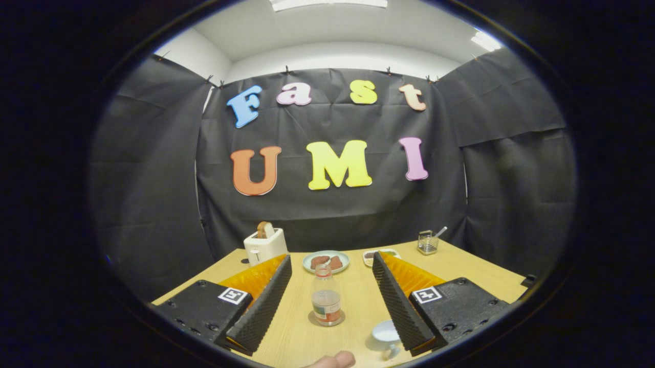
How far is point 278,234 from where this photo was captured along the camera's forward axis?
2.195 ft

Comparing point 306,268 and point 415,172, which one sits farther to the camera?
point 415,172

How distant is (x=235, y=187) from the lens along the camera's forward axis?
2.811 ft

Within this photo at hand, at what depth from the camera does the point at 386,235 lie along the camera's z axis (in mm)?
883

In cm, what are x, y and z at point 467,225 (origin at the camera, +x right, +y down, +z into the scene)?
(97.0, 28.4, 87.8)

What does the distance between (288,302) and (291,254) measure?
1.220 feet

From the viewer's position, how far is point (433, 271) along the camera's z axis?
460 mm

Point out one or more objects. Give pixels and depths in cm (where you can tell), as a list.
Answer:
- round coaster (313, 320)
- small dish (370, 256)
- glass holder (427, 242)
- white cup (385, 333)
- small clear bottle (326, 299)
- white toaster (264, 246): 54.6 cm

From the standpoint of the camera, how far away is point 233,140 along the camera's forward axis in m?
0.876

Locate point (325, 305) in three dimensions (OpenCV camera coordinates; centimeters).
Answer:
(-1.2, 23.9, 23.3)

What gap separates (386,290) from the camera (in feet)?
0.315

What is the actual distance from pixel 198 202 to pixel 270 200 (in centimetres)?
50.0

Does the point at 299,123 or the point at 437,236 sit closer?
the point at 437,236

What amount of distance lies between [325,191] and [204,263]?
3.028 ft

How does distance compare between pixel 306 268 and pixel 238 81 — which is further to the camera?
pixel 238 81

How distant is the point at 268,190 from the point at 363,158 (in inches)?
21.86

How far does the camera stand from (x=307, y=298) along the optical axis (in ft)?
1.304

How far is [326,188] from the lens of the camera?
34.62 inches
